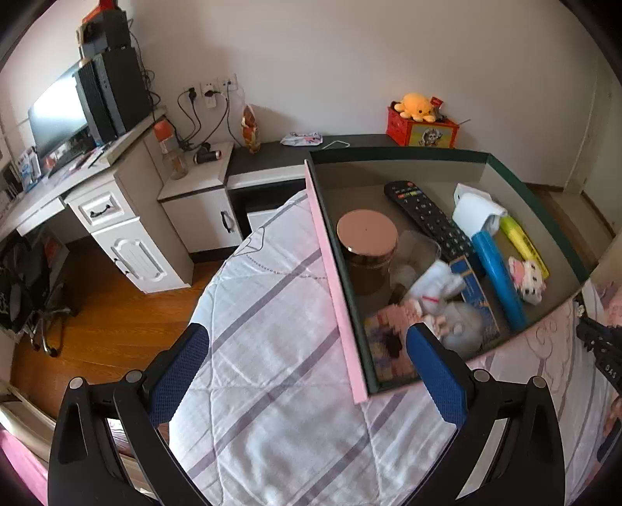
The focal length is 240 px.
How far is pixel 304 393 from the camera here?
5.69 inches

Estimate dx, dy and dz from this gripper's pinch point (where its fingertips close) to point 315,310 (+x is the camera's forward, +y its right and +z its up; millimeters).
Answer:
(55, 9, -8)

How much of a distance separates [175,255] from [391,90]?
1.305 metres

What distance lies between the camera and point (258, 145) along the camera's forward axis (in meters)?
1.019

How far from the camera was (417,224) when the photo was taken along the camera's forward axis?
21.9 centimetres

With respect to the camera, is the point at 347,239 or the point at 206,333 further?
the point at 347,239

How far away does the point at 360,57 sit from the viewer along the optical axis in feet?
2.612

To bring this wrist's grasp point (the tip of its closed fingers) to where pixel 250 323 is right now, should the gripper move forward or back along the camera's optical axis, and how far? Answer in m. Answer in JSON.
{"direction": "forward", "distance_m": 0.049}

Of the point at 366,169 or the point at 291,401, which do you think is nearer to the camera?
the point at 291,401

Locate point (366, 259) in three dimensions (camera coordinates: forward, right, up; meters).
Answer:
(0.154, 0.040, -0.002)

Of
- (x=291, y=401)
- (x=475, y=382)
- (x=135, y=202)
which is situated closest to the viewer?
(x=475, y=382)

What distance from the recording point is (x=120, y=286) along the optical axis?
3.521 ft

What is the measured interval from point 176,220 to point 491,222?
1049 millimetres

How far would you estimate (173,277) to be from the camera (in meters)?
0.970

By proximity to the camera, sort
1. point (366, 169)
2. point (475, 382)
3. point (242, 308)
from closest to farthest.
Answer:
point (475, 382), point (242, 308), point (366, 169)

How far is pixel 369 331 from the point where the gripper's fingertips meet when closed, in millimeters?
46

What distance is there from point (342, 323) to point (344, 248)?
51 mm

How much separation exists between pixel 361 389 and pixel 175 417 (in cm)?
14.0

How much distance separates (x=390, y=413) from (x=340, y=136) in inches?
46.64

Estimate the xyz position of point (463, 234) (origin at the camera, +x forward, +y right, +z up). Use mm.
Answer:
(201, 157, 21)

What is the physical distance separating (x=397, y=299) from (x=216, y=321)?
14.4 centimetres

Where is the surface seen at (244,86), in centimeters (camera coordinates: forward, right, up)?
(85.4, -27.0, 76.1)

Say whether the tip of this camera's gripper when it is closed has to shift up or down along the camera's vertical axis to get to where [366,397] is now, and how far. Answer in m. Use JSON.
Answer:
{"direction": "down", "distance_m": 0.039}

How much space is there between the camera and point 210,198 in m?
0.865

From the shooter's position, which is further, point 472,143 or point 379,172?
point 472,143

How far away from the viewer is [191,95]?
81.7cm

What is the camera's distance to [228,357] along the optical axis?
16.2 centimetres
